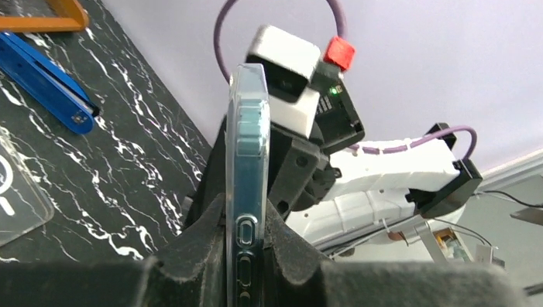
The spot at pixel (372, 230) lies at roughly 0.76m from the camera.
Seen from the camera, the spot at pixel (45, 186) lies further off than the spot at pixel (220, 233) by about 0.27m.
Comparing the spot at pixel (229, 294) with the spot at pixel (448, 34), the object at greater depth is the spot at pixel (448, 34).
